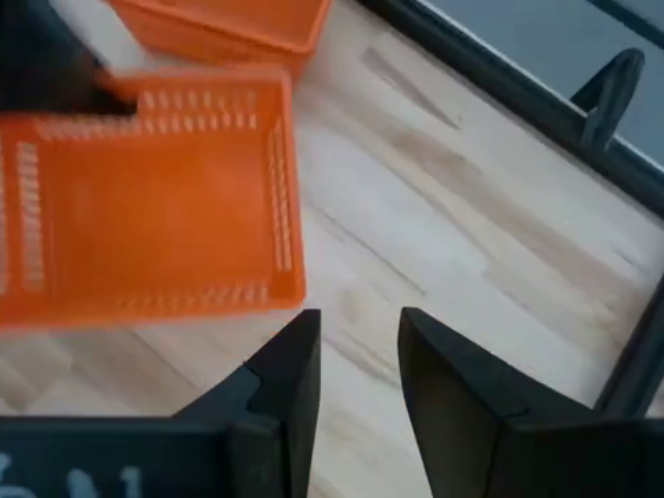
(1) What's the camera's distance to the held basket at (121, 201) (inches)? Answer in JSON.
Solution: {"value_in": 12.1}
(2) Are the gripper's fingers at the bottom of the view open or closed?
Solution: The gripper is open, with a gap between its fingers.
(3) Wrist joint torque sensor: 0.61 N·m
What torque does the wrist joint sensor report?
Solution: 0.61 N·m
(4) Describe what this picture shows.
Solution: A wrist camera looks past two dark gripper fingers at a light wood-patterned surface with orange plastic baskets and a dark-framed object with a handle.
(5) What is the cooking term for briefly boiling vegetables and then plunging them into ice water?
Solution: Blanching
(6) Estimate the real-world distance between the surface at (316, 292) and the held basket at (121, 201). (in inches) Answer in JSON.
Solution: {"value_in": 5.9}
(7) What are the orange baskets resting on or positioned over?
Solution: They are on or just above a light wood-patterned surface.
